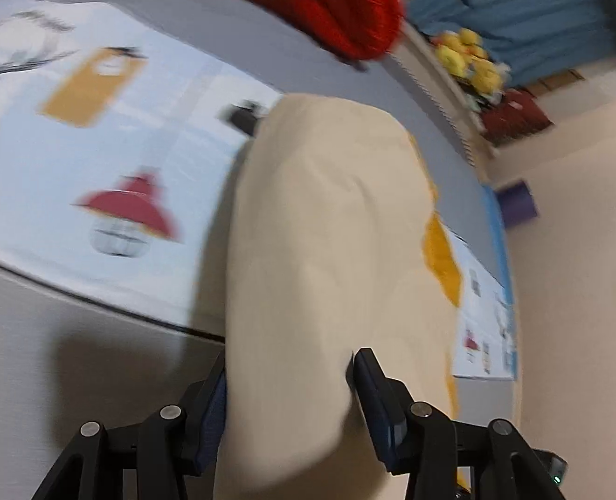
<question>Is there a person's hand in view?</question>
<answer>No, there isn't.</answer>
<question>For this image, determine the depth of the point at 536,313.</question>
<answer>39.4 inches.</answer>
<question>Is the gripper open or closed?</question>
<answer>The gripper is open, with its two black fingers apart.</answer>
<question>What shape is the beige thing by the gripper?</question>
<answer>It is long and bulging, with a rounded top.</answer>
